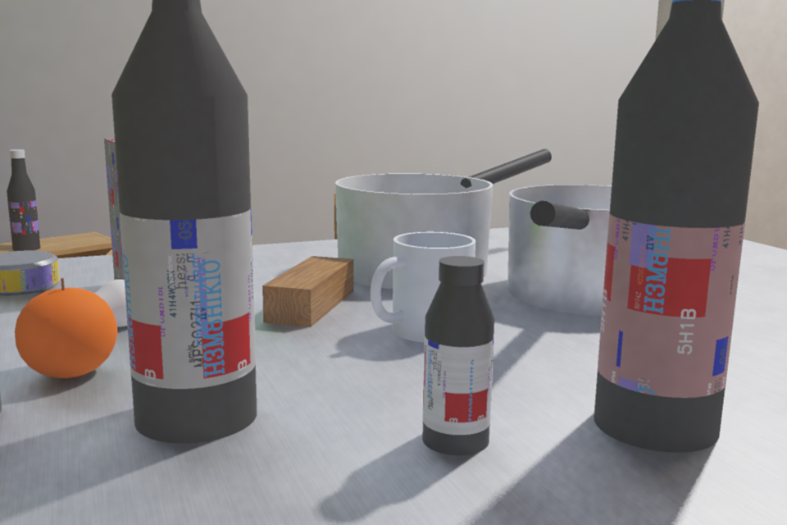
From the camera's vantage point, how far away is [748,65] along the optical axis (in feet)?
6.051

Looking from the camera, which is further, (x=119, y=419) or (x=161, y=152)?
(x=119, y=419)

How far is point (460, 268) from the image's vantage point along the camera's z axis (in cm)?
50.0

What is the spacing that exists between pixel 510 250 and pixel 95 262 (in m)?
0.553

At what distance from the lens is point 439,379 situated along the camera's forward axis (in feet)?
1.683

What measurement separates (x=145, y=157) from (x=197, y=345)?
0.417 feet

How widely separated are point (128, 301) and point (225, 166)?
0.382ft

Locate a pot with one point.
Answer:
[416, 212]

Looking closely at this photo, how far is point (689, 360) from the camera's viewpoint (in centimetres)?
51.4

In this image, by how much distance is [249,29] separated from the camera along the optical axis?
306.9cm

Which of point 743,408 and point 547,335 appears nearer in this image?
point 743,408

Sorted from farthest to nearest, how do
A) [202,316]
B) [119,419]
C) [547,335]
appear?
[547,335] → [119,419] → [202,316]

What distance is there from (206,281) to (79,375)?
202mm

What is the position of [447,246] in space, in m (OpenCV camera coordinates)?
(0.055, -0.016, 0.795)

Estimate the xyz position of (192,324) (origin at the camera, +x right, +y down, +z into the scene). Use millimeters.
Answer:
(-133, 41, 515)

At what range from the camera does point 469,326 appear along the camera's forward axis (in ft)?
1.644

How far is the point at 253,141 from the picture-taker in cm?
317.0

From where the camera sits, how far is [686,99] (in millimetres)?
479
